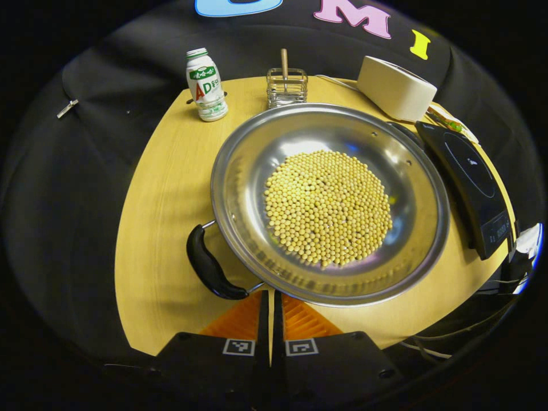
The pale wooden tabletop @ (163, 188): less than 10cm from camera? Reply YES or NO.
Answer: NO
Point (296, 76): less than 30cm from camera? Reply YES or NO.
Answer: NO
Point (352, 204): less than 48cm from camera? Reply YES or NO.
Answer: YES
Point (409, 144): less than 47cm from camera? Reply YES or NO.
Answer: YES
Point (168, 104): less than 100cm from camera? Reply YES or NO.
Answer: YES
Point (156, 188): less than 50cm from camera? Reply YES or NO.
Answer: YES
